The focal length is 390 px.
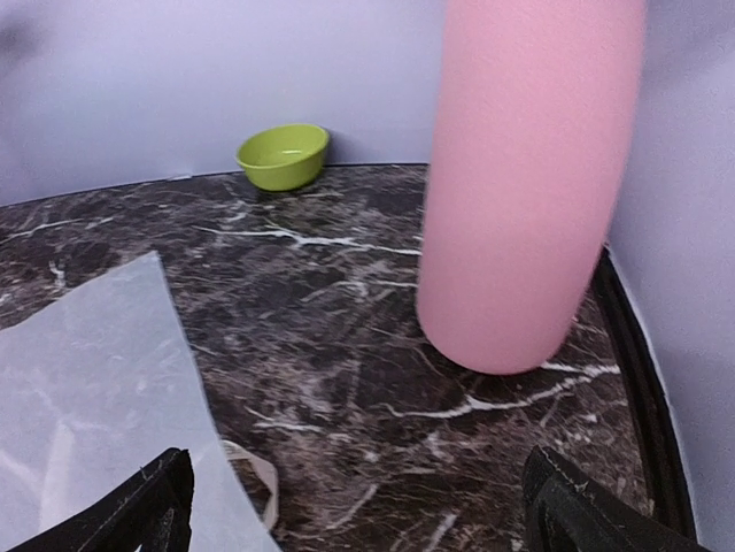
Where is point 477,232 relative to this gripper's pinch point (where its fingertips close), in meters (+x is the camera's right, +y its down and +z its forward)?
(0.062, -0.074, 0.102)

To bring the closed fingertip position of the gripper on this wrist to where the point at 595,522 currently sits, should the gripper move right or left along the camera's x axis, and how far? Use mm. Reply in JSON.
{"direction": "right", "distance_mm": 48}

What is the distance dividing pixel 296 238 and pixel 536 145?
287 millimetres

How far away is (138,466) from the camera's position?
0.236 metres

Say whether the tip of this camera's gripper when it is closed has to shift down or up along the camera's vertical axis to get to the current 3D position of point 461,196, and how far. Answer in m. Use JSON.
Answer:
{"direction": "up", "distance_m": 0.093}

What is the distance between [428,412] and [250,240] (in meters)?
0.254

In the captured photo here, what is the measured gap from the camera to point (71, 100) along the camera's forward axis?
0.456 m

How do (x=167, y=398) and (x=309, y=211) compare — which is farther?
(x=309, y=211)

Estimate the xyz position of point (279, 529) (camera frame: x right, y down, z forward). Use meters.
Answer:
(-0.048, 0.157, 0.208)

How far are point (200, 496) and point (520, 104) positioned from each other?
287mm

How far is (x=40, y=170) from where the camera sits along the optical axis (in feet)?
1.812

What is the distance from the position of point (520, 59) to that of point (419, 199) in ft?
0.983

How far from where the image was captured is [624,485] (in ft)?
0.644

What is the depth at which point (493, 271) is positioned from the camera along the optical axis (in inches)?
8.03

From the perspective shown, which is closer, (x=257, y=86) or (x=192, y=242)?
(x=192, y=242)

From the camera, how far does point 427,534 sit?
0.654ft

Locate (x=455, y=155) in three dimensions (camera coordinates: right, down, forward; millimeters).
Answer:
(48, -59, 183)

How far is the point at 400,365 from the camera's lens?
0.943 feet

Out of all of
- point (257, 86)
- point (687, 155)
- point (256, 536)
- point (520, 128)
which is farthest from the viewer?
point (257, 86)

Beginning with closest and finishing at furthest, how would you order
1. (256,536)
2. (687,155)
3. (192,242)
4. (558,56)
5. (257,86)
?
(558,56)
(256,536)
(687,155)
(192,242)
(257,86)

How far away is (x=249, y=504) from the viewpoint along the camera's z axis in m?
0.218

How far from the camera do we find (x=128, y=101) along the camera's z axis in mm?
463

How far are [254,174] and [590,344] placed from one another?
380mm

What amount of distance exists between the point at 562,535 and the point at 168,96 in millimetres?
585

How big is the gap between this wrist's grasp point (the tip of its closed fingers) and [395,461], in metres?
0.159

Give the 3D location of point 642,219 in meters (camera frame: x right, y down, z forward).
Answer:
(0.298, -0.060, 0.333)
